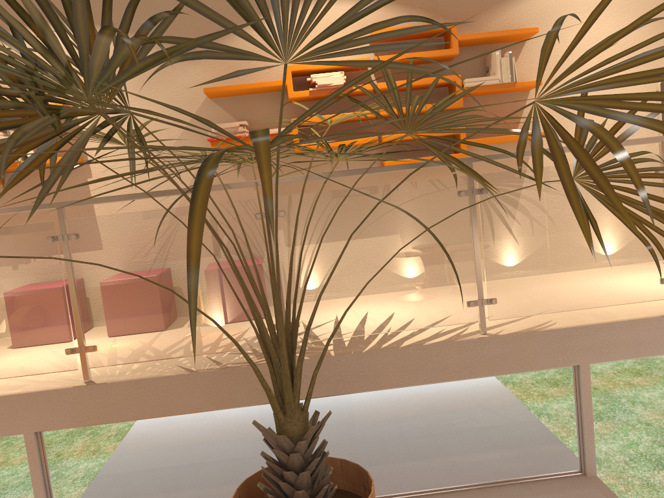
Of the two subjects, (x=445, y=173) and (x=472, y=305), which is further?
(x=445, y=173)

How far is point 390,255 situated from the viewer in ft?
9.33

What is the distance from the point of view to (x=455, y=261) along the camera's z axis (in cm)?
286

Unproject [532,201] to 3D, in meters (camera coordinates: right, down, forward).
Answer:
(0.99, -0.23, 2.85)

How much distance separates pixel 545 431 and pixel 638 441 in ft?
1.66

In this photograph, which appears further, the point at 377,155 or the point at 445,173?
the point at 445,173

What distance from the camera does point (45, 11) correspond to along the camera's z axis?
5.40 feet

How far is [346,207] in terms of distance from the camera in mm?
2808

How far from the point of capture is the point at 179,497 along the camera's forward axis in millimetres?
2921

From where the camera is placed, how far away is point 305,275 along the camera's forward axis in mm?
2832

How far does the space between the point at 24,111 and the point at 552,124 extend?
5.02ft

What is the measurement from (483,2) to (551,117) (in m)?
3.10

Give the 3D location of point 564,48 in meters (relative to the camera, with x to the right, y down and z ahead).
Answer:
(1.70, -1.46, 4.20)

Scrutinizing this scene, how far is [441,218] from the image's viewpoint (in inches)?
112

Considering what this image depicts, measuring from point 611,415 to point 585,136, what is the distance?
1530 mm

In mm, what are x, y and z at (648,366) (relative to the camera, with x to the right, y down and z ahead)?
(1637, 605, 2972)

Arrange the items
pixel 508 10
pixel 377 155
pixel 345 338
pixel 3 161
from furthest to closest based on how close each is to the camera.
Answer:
pixel 508 10, pixel 345 338, pixel 3 161, pixel 377 155

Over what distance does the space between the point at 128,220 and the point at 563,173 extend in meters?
2.09

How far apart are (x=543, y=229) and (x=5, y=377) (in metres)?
2.75

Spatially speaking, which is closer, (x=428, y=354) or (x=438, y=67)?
(x=428, y=354)

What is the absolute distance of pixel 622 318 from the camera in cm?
294

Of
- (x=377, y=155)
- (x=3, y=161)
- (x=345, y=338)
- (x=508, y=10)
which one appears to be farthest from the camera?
(x=508, y=10)

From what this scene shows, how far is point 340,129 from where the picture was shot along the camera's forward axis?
4.18 m
